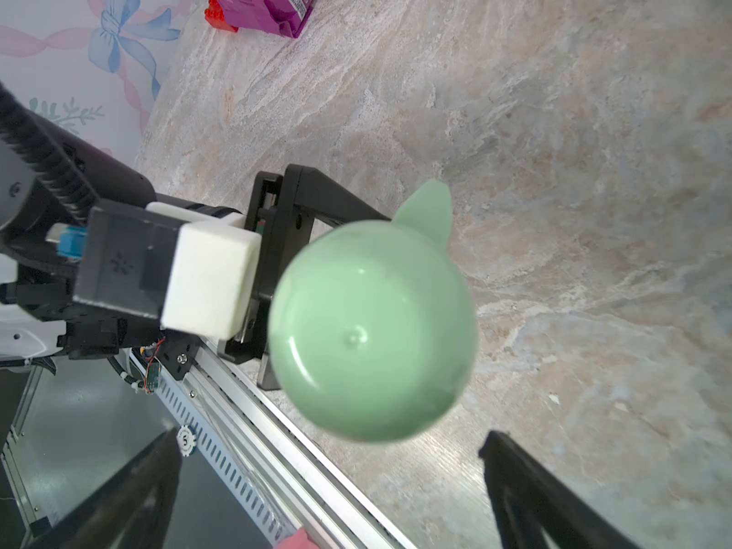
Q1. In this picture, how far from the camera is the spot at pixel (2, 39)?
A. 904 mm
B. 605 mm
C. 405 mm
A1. C. 405 mm

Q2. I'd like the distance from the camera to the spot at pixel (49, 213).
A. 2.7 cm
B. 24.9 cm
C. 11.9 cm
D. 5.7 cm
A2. C. 11.9 cm

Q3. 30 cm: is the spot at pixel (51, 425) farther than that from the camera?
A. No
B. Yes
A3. B. Yes

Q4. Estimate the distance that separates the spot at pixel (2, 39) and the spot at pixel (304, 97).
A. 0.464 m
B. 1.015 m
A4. A. 0.464 m

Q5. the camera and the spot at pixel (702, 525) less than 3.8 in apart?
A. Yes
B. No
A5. B. No

